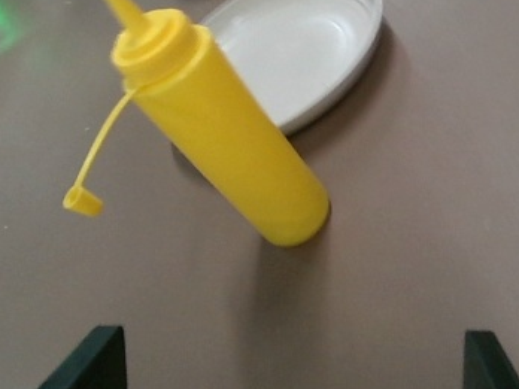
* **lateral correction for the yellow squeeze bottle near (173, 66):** left
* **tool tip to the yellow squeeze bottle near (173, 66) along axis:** 7.7 centimetres
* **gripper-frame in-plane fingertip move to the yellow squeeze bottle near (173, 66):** left 5.4 centimetres, then up 7.8 centimetres
